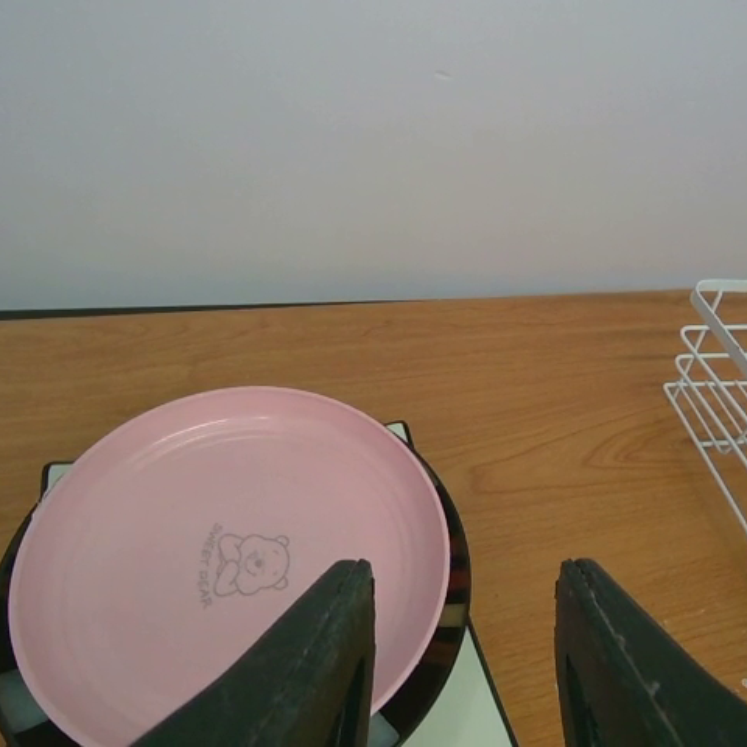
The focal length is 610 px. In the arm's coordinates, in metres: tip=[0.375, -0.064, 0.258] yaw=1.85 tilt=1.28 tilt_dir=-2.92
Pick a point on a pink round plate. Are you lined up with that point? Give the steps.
Pink round plate: pixel (226, 543)
Where the gripper would land if lowered vertically: below the image
Error right in the image ≈ -0.087 m
Error up in the image ≈ 0.132 m
Image right, in the arm's axes = (cos(yaw), sin(yaw)) = (cos(1.85), sin(1.85)) = (-0.276, 0.961)
Image up, in the arm's axes = (-sin(yaw), cos(yaw)) = (-0.961, -0.276)
Move = error right × image right + error up × image up = -0.087 × (-0.276, 0.961) + 0.132 × (-0.961, -0.276) = (-0.103, -0.120) m
New position = tip + move = (0.375, -0.064) + (-0.103, -0.120) = (0.272, -0.184) m
Distance to move = √((-0.103)² + (-0.120)²) = 0.158 m
Lined up (within 0.02 m)? 0.158 ≥ 0.02, so no
